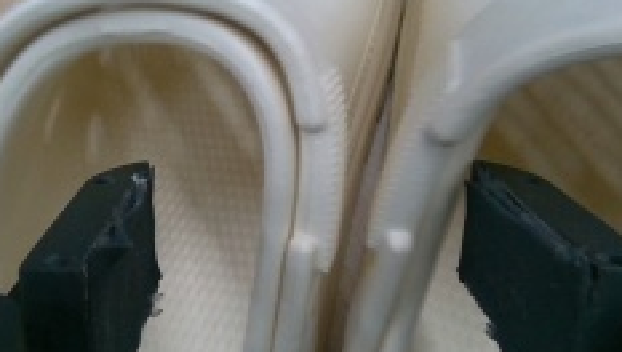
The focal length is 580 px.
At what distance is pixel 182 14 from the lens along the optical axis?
0.113m

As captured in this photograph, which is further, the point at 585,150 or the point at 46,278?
the point at 585,150

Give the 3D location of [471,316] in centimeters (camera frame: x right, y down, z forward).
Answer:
(4.7, 4.1, 17.6)

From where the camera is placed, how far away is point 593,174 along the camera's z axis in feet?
0.625

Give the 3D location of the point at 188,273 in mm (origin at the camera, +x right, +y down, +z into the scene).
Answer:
(-41, 32, 189)

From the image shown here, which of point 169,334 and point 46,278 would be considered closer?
point 46,278

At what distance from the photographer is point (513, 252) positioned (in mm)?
90

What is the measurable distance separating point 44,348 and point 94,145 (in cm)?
12.0

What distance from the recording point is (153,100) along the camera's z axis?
0.617ft

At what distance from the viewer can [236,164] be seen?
189mm

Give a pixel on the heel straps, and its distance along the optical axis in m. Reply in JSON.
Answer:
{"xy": [137, 22], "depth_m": 0.113}

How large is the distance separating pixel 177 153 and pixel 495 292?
4.90 inches

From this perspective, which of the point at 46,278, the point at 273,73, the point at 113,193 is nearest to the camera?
the point at 46,278

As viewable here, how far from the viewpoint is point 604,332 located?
0.075 metres

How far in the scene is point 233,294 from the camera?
7.28 inches

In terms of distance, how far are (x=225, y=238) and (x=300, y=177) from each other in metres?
0.081

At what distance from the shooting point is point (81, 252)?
0.072 metres
